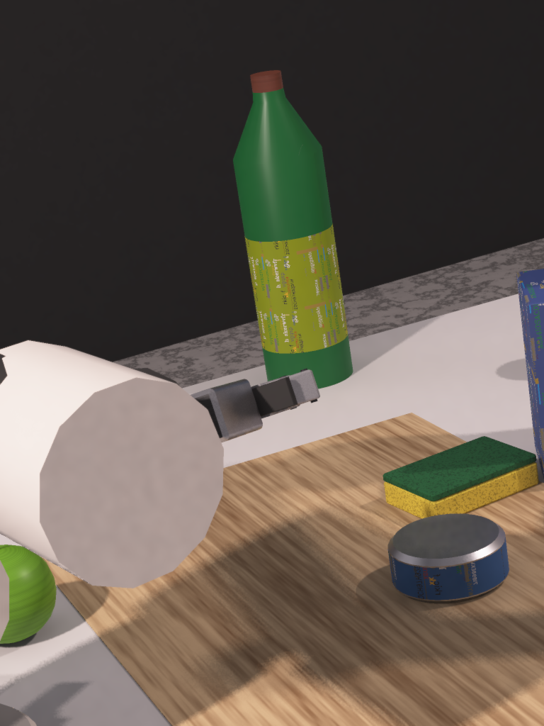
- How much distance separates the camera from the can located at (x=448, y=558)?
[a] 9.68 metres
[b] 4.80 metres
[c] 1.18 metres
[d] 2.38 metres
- c
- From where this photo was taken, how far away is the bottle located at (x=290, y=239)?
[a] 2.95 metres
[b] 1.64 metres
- b
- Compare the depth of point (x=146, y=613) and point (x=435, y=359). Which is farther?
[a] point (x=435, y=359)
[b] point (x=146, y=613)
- a
